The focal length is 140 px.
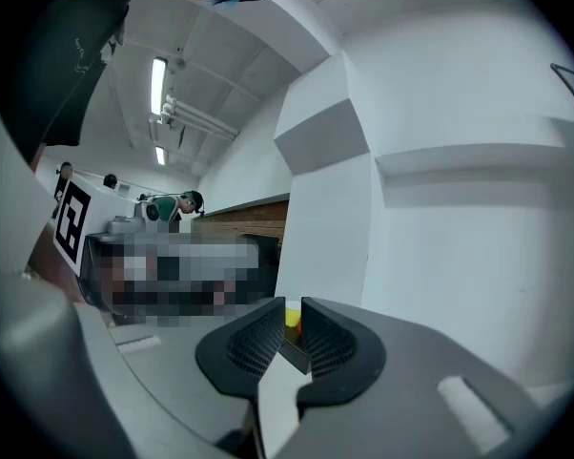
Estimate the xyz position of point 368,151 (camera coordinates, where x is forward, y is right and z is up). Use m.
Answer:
(0.430, 0.291, 0.281)

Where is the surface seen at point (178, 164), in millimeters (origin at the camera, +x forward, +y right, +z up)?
(3750, -3493, 2055)

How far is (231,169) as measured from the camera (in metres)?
1.828

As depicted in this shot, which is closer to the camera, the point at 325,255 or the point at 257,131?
the point at 325,255

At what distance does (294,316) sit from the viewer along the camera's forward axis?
45.6 centimetres

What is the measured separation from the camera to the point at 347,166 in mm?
493

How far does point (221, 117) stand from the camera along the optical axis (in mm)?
2039

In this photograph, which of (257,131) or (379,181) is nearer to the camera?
(379,181)

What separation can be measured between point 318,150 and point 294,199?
0.257m

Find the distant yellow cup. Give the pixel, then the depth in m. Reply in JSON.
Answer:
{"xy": [292, 318], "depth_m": 0.458}

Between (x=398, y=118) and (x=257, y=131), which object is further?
(x=257, y=131)

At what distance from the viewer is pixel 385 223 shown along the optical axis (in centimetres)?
51.2

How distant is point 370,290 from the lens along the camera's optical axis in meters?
0.418

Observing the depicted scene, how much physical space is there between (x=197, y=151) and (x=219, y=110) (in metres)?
1.678

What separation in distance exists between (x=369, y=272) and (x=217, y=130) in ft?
9.066

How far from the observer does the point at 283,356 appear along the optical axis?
0.373 meters

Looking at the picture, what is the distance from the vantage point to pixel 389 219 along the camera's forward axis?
0.505 m

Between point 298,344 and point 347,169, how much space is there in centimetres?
61.7
